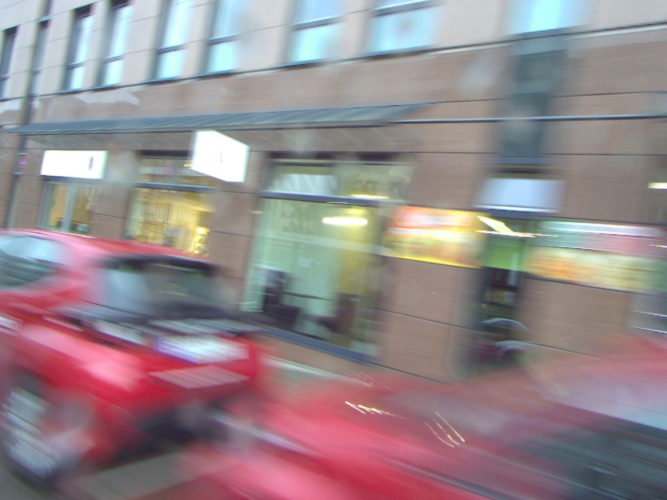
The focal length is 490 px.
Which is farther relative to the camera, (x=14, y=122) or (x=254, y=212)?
(x=14, y=122)

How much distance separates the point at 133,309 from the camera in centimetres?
311

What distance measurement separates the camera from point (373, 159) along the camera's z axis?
672 centimetres

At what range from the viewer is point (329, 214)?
29.0 ft

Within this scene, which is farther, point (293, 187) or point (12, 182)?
point (12, 182)

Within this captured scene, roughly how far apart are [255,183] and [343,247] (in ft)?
10.9

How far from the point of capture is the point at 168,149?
30.3 ft

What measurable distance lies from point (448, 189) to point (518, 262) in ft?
25.3

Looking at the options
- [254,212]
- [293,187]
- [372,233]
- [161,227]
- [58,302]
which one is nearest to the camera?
[58,302]

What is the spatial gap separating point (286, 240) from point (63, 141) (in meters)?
6.27

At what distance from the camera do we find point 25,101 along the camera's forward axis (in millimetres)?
13188

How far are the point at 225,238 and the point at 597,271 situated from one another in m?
5.43

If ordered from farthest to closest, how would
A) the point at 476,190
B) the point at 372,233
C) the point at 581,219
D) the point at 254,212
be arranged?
the point at 372,233 → the point at 254,212 → the point at 476,190 → the point at 581,219

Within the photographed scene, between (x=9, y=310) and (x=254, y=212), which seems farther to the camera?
(x=254, y=212)

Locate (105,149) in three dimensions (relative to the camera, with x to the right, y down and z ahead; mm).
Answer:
(-4706, -2005, 10349)

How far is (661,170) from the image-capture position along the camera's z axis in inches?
184

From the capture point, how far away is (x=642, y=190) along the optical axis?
15.5 ft

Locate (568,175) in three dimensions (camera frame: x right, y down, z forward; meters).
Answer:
(2.50, -0.75, 5.12)

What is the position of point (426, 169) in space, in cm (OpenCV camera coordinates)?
(117, -97, 611)

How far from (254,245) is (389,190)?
294 cm

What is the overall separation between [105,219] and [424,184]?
7048 mm

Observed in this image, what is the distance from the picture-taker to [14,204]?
13166 mm

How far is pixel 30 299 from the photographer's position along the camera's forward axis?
10.8 feet
